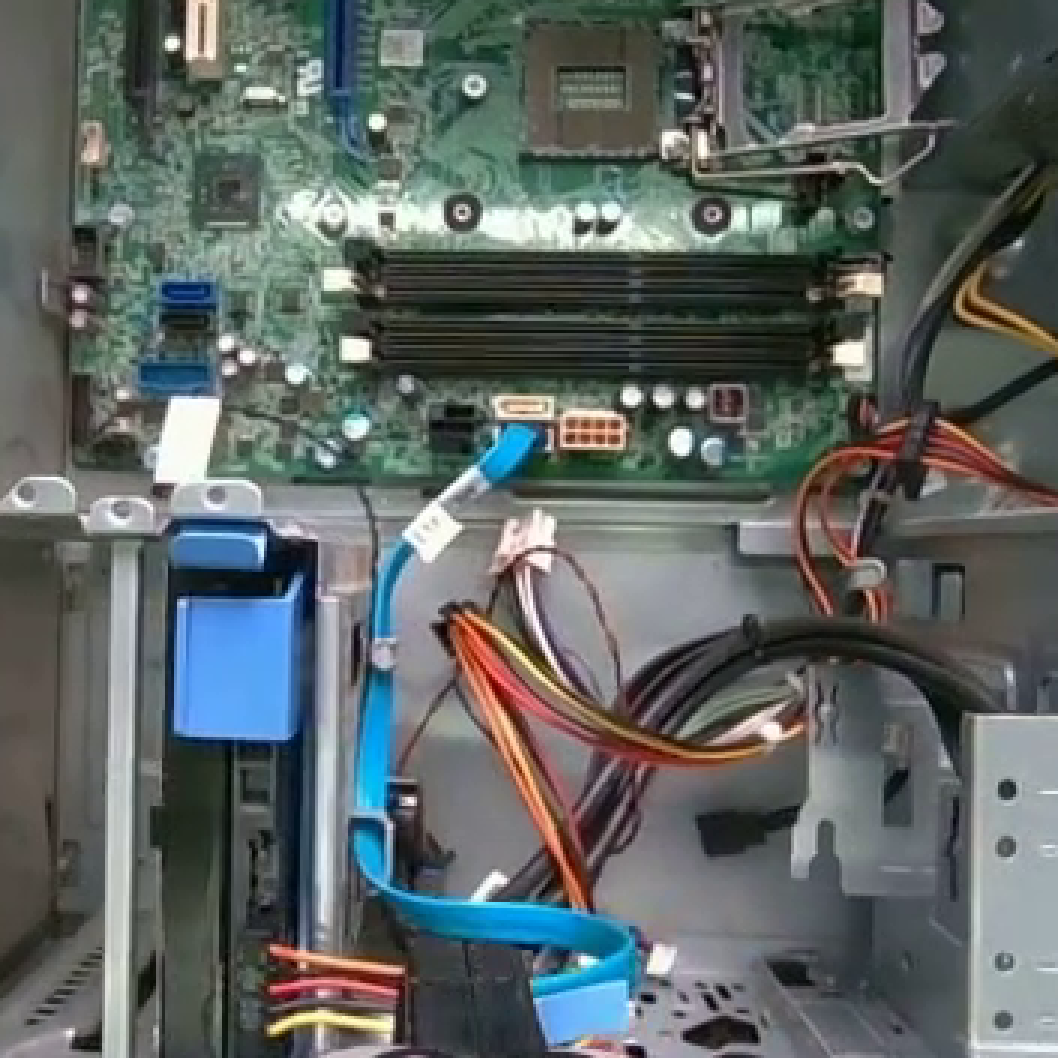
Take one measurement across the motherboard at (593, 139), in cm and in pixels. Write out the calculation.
Physical size ≈ 23.9 cm
Endpoints: (78, 132), (884, 144)
Apparent size = √((884 - 78)² + (144 - 132)²) = 806 px
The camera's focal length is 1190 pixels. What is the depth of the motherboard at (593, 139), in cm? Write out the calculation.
Depth = focal length × physical size / apparent size = 1190 × 23.9 / 806 = 35.3 cm
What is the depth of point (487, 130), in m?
0.36
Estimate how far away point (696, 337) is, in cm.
34.8
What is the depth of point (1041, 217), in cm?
35.7
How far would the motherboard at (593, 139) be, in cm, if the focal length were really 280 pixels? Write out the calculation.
Depth = focal length × physical size / apparent size = 280 × 23.9 / 806 = 8.3 cm
